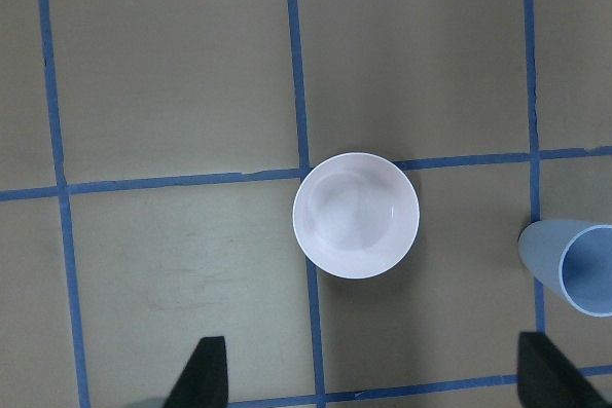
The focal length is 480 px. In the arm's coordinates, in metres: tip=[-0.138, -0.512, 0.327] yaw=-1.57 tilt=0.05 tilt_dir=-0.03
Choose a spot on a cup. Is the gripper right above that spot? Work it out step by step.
Cup: pixel (583, 259)
Going straight down, the gripper lands at: (344, 213)
Error right in the image ≈ 0.240 m
Error up in the image ≈ -0.049 m
Image right, in the arm's axes = (cos(yaw), sin(yaw)) = (cos(-1.57), sin(-1.57)) = (0.001, -1.000)
Image up, in the arm's axes = (-sin(yaw), cos(yaw)) = (1.000, 0.001)
Move = error right × image right + error up × image up = 0.240 × (0.001, -1.000) + (-0.049) × (1.000, 0.001) = (-0.049, -0.240) m
Goal = tip + move = (-0.138, -0.512) + (-0.049, -0.240) = (-0.187, -0.752) m
Distance to move = √((-0.049)² + (-0.240)²) = 0.245 m
Lined up (within 0.02 m)? 0.245 ≥ 0.02, so no
